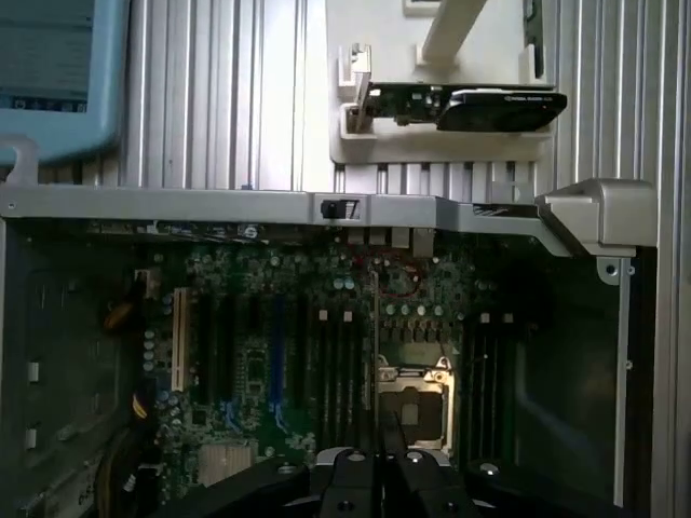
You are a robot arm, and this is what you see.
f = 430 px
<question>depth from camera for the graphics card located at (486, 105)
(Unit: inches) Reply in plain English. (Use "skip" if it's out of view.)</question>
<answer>Roughly 12.5 inches.</answer>
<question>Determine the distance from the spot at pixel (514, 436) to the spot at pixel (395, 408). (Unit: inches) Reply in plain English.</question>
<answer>Estimated: 4.2 inches.</answer>
